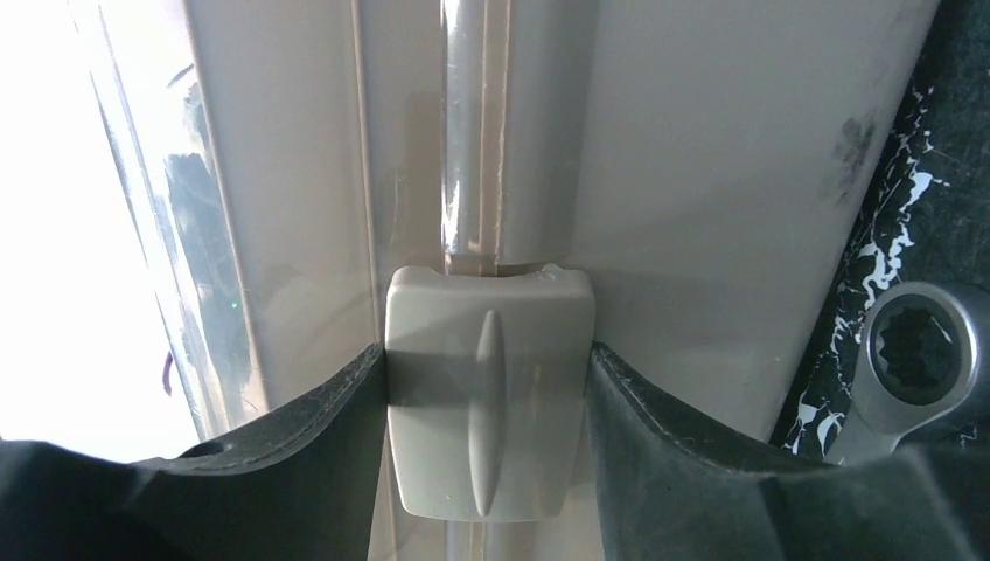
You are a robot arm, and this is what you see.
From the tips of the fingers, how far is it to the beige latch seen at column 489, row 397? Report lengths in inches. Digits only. 0.7
